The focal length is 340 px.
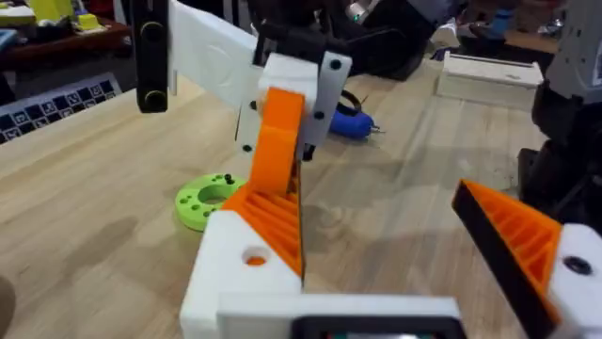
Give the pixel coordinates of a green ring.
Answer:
(208,200)

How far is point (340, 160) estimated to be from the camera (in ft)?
1.670

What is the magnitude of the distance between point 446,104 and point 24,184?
0.706 metres

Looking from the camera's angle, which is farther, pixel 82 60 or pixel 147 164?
pixel 82 60

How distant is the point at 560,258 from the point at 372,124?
41.3 cm

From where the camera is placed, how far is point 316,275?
0.344m

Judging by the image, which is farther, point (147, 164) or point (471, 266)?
point (147, 164)

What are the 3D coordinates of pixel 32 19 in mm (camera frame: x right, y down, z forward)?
(-1032, -596, 1329)

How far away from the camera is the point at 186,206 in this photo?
387 mm

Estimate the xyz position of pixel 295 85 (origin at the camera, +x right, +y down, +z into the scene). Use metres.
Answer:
(-0.001, -0.048, 0.187)

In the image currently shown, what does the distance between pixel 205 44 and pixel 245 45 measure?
40 millimetres

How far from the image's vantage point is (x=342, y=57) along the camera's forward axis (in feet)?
0.735

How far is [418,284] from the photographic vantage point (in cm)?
33.9

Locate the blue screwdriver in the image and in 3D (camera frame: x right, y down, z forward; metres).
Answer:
(350, 122), at (0.081, -0.078, 0.533)

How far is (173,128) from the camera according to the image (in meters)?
0.571

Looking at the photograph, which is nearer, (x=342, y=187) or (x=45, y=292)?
(x=45, y=292)

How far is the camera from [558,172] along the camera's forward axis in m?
0.396

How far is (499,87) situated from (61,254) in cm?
75.5

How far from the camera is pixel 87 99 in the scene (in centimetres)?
151.5
